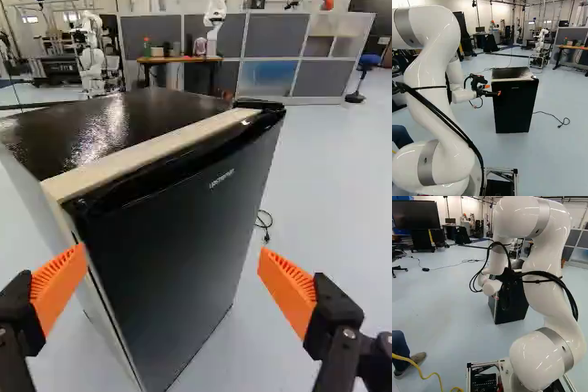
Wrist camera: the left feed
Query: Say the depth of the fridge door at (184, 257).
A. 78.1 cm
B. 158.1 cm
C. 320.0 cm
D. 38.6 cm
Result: D
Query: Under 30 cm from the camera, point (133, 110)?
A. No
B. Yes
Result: A
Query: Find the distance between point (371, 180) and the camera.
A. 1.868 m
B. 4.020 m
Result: A
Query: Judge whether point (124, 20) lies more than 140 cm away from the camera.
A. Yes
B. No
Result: A
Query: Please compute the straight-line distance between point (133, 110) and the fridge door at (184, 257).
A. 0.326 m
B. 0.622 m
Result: A
